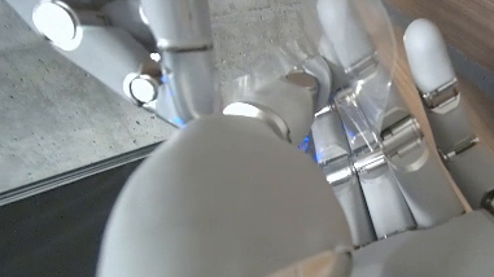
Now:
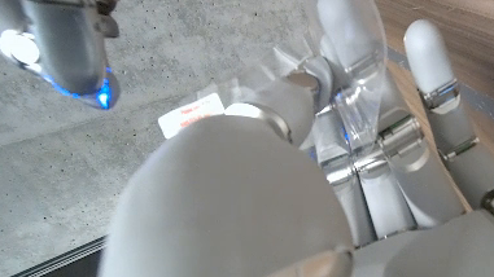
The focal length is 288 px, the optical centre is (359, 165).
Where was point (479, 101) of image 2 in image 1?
[467, 68]
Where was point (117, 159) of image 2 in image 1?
[76, 91]
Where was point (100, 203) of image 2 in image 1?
[59, 138]
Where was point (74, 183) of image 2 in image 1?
[27, 112]
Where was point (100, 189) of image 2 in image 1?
[58, 122]
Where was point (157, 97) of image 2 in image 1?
hidden
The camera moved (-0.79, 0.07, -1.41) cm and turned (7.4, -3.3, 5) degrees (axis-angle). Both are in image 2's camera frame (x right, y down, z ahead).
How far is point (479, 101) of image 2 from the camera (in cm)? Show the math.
Same point in image 1: (467, 68)
Lens distortion: small, but non-square pixels can throw off triangulation
Depth by eye ≈ 29.5 cm
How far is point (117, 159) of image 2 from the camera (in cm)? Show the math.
Same point in image 1: (76, 91)
Lens distortion: small, but non-square pixels can throw off triangulation
Depth by eye ≈ 67.8 cm
